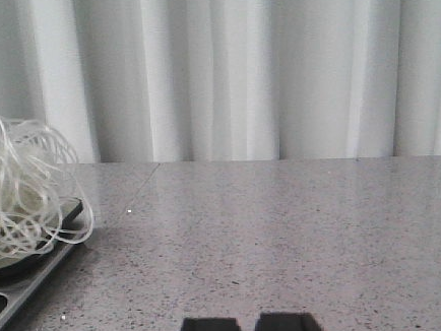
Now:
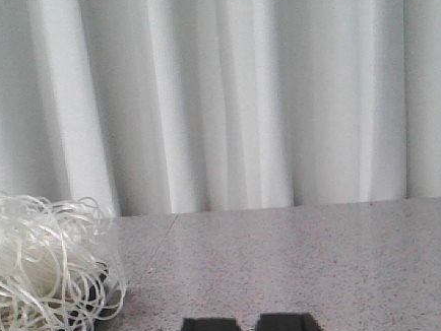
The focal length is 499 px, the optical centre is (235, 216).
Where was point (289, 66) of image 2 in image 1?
[281, 11]
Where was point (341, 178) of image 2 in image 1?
[329, 133]
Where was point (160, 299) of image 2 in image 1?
[136, 237]
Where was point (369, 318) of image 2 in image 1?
[349, 260]
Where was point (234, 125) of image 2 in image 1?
[221, 72]
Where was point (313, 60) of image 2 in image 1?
[306, 6]
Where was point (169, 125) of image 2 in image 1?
[153, 68]
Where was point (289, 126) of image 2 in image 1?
[278, 76]
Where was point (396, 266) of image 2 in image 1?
[379, 216]
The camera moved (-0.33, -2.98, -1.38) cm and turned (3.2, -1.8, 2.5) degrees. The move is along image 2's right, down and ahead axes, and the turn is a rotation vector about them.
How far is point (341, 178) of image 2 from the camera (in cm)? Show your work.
In image 1: (329, 133)
Lens distortion: small
Corrected for the turn = (329, 133) rotated by (-3.2, 1.8, -2.5) degrees = (341, 157)
Disparity in y = 157 − 178 = -21 px
Pixels from centre = 157 − 216 = -59 px
Depth = (focal length × move down − pixels from centre × move ahead) ÷ disparity = (499 × (-2.98) − (-59) × (-1.38)) ÷ (-21) = (-1487.02 − 81.42) ÷ (-21) = -1568.44 ÷ (-21) = 74.7 cm
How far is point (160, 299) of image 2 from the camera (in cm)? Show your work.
In image 1: (136, 237)
Lens distortion: small
Corrected for the turn = (136, 237) rotated by (-3.2, 1.8, -2.5) degrees = (153, 269)
Disparity in y = 269 − 299 = -30 px
Pixels from centre = 269 − 216 = 53 px
Depth = (focal length × move down − pixels from centre × move ahead) ÷ disparity = (499 × (-2.98) − 53 × (-1.38)) ÷ (-30) = (-1487.02 − (-73.14)) ÷ (-30) = -1413.88 ÷ (-30) = 47.1 cm
